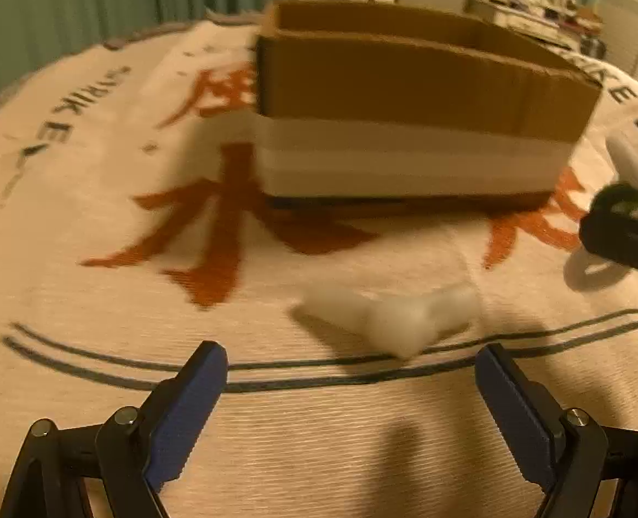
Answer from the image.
Is it the case that the surface at [332, 487] is closer to the camera than the surface at [596, 134]? Write 1 for yes and 0 for no. Answer: 1
how far away is the surface at [216, 39] from the camera in this shot
Measure in centimetres. Round it. Answer: 45 cm
Estimate the camera's range to the surface at [532, 471]. Measure in centimetres. Round it. Answer: 6 cm
Depth-wise, the surface at [172, 278] or the surface at [522, 341]: which comes first? Answer: The surface at [522, 341]
Please tell me the depth of the surface at [182, 375] as seen from the camera. Measure in centimetres. Round it. Answer: 9 cm
Estimate the true distance between the surface at [596, 134] and the surface at [522, 341]. Measure in centimetres. Round it. Answer: 30 cm
